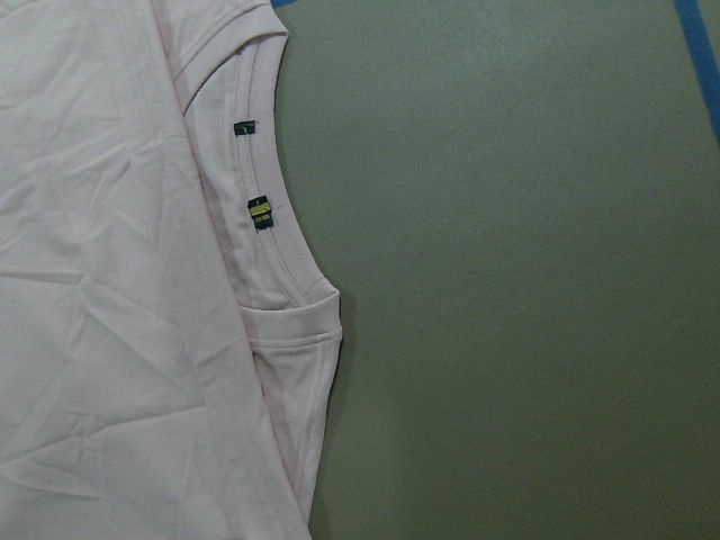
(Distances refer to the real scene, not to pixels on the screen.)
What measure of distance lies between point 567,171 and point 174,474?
0.865ft

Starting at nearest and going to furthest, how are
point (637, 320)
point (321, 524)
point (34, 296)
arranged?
1. point (637, 320)
2. point (321, 524)
3. point (34, 296)

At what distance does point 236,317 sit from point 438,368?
112mm

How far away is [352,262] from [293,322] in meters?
0.046

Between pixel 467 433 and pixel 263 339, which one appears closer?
pixel 467 433

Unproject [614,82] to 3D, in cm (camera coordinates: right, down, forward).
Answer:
(12.7, -9.3, 26.0)

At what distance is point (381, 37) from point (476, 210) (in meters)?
0.110

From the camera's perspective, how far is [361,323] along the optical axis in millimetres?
276

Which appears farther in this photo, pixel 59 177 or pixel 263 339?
pixel 59 177

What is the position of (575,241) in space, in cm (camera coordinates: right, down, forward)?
(10.6, -1.3, 25.8)

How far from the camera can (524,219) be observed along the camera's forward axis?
26.4 centimetres

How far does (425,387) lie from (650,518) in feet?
0.387

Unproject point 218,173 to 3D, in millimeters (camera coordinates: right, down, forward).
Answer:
(-82, -54, 299)

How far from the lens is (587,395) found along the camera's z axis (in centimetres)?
25.0

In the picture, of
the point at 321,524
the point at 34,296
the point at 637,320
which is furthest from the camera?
the point at 34,296

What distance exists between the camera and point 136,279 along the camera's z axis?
0.991 ft

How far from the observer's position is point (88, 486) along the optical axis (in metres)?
0.296

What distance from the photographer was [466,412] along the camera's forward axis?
0.261 meters

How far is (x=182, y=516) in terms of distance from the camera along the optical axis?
0.283 metres

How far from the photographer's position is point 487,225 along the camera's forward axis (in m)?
0.267

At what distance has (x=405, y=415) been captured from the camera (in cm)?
26.7

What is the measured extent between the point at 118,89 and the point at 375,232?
0.183 m

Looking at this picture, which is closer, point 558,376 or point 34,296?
point 558,376
